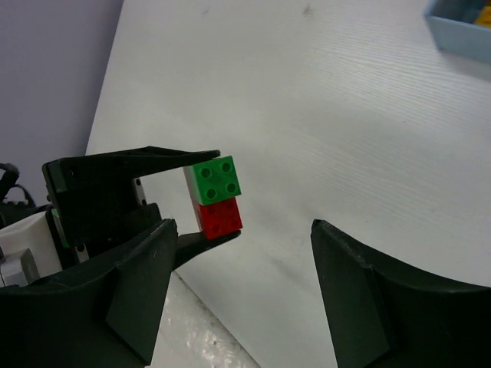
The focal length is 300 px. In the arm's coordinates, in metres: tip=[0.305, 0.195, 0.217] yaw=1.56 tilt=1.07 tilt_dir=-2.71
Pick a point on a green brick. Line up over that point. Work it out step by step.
Green brick: pixel (212, 179)
Where the gripper would land: (372, 211)
Gap right in the image ≈ -0.064 m
Gap up in the image ≈ 0.027 m
Image right, in the arm's axes = (cos(yaw), sin(yaw)) = (cos(1.56), sin(1.56)) = (0.011, 1.000)
Image up, in the arm's axes = (-sin(yaw), cos(yaw)) = (-1.000, 0.011)
Move = gap right · image right + gap up · image up = -0.064 · (0.011, 1.000) + 0.027 · (-1.000, 0.011) = (-0.028, -0.064) m
Target = tip + move = (0.305, 0.195) + (-0.028, -0.064) = (0.277, 0.131) m
Length of the move = √((-0.028)² + (-0.064)²) = 0.070 m
Lined up already (within 0.02 m)? 0.070 ≥ 0.02, so no
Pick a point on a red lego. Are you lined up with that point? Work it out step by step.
Red lego: pixel (219, 218)
Where the gripper would land: (372, 211)
Gap right in the image ≈ -0.078 m
Gap up in the image ≈ -0.002 m
Image right, in the arm's axes = (cos(yaw), sin(yaw)) = (cos(1.56), sin(1.56)) = (0.011, 1.000)
Image up, in the arm's axes = (-sin(yaw), cos(yaw)) = (-1.000, 0.011)
Move = gap right · image right + gap up · image up = -0.078 · (0.011, 1.000) + (-0.002) · (-1.000, 0.011) = (0.001, -0.078) m
Target = tip + move = (0.305, 0.195) + (0.001, -0.078) = (0.306, 0.117) m
Length of the move = √(0.001² + (-0.078)²) = 0.078 m
Lined up (within 0.02 m)? 0.078 ≥ 0.02, so no
